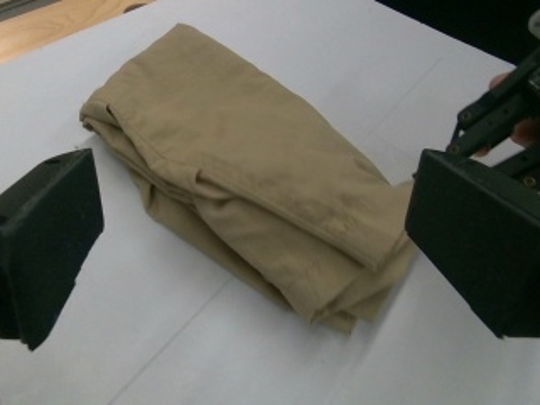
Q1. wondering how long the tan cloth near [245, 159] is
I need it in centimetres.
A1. I'd say 24.7 cm.

